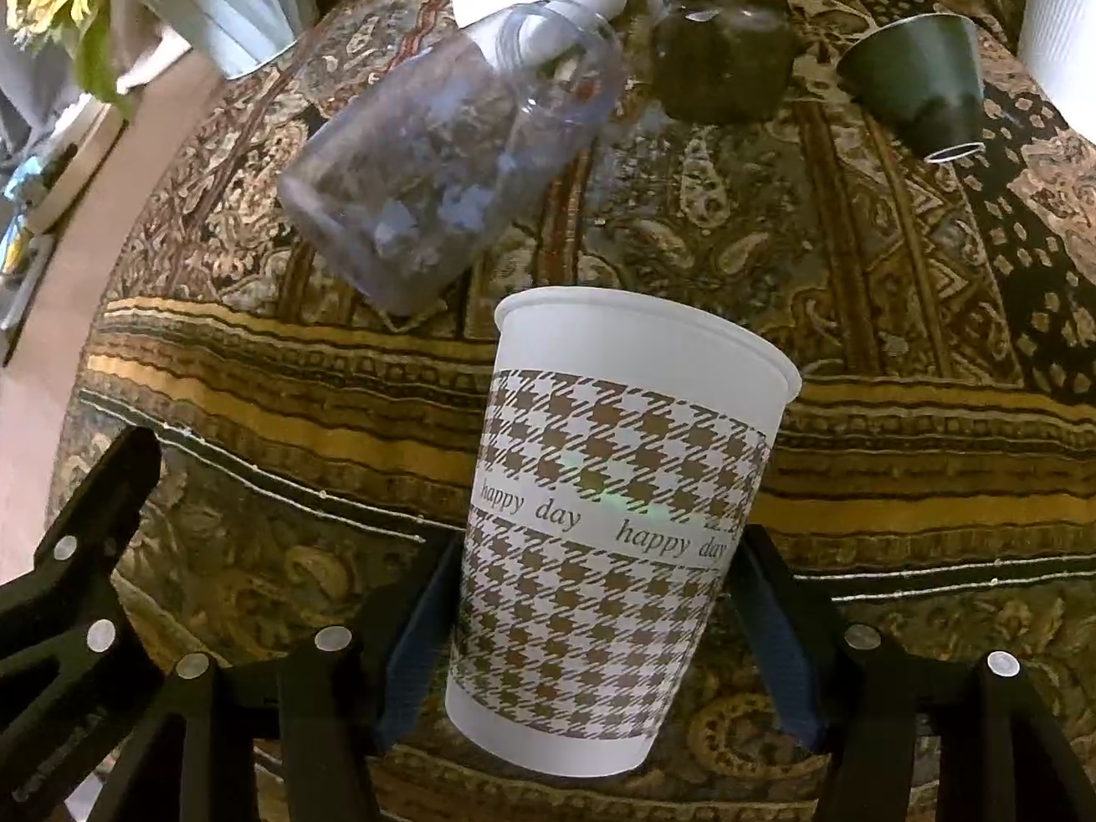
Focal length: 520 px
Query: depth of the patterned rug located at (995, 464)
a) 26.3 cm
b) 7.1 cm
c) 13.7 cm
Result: c)
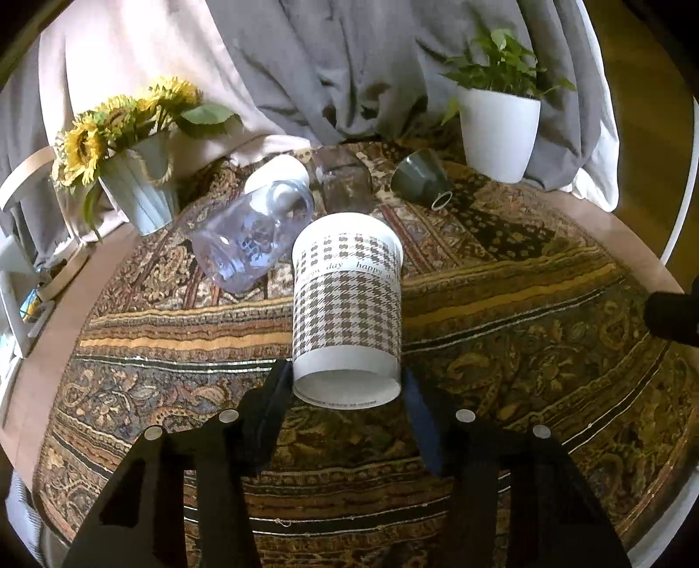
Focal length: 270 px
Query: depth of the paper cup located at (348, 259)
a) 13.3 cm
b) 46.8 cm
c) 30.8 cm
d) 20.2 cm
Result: a)
